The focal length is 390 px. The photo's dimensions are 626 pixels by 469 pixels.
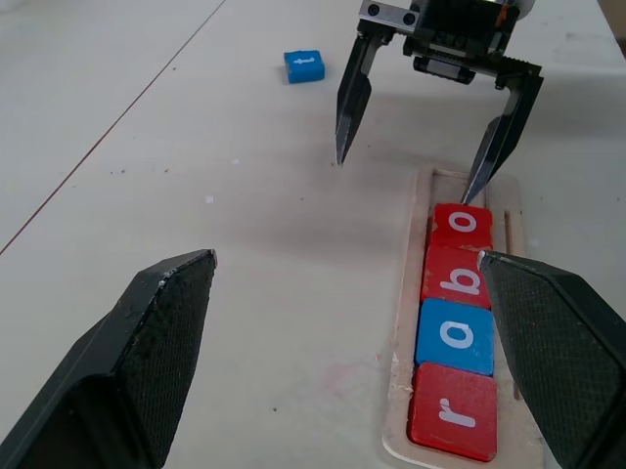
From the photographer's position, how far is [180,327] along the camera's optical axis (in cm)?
7.7

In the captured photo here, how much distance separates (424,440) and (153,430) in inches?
4.39

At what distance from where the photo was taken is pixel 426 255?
0.193 m

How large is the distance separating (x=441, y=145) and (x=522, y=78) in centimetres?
7.0

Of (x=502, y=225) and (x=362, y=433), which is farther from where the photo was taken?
(x=502, y=225)

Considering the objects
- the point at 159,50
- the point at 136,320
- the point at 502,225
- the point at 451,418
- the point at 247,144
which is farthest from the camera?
the point at 159,50

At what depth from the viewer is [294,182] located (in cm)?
23.2

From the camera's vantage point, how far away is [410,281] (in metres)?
0.188

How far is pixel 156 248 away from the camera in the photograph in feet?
0.670

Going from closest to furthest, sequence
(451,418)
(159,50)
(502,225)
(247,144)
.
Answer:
(451,418) < (502,225) < (247,144) < (159,50)

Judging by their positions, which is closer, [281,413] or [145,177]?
[281,413]

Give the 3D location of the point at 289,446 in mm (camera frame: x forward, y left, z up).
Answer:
(147, 9, -81)

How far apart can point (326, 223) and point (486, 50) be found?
11.5 cm

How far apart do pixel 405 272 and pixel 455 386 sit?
0.058m

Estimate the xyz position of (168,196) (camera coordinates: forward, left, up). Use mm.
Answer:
(228, 84, 24)

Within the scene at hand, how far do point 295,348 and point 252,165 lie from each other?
0.399 feet

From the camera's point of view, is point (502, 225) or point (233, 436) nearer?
point (233, 436)

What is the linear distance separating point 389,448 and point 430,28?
18.6 cm

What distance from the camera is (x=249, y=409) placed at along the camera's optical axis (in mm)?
155

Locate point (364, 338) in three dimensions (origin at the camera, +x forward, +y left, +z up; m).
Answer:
(0.173, -0.024, -0.046)

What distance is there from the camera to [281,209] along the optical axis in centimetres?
21.9

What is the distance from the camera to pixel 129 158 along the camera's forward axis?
0.249 metres

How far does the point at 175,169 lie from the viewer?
0.242 m
